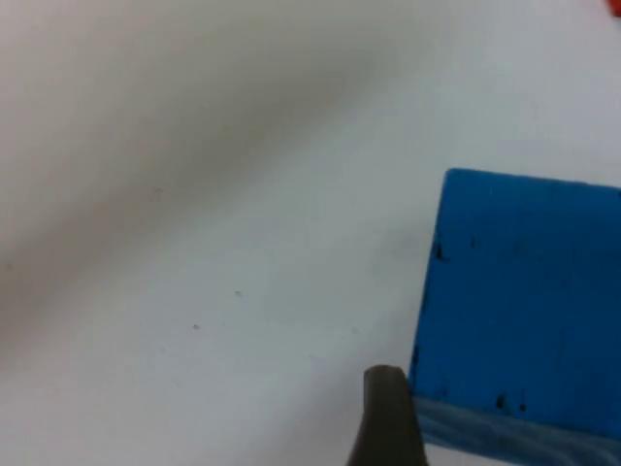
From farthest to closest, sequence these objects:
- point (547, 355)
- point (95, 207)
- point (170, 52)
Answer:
point (170, 52) > point (95, 207) > point (547, 355)

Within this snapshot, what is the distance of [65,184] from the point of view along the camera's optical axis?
0.742 feet

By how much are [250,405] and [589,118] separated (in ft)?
0.64

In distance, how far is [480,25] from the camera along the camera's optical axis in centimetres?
28.0

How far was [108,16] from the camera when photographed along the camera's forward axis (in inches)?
10.07

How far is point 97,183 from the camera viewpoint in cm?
22.8

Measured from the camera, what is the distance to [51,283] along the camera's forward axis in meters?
0.21

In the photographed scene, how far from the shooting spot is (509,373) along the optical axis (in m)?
0.10

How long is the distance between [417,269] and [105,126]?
0.14 metres

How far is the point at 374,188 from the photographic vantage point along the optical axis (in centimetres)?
24.2

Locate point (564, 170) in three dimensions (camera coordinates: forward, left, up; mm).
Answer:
(257, -110, 34)

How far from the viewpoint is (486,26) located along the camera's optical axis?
28.0 centimetres

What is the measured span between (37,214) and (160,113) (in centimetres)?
6.2

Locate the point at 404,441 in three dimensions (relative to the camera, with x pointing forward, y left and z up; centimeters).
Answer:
(8.2, -1.3, -2.6)

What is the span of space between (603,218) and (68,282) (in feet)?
0.57

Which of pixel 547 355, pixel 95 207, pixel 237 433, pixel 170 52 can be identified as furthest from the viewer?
pixel 170 52

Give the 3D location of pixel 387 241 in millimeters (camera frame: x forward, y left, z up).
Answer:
(234, -31, 3)

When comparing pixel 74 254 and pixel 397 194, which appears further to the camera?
pixel 397 194

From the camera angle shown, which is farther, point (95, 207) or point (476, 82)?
point (476, 82)

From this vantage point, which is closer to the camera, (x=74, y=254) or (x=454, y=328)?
(x=454, y=328)

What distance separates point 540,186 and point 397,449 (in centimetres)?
6.1

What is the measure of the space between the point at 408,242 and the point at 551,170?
7.4 cm

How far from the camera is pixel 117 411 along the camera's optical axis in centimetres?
19.9
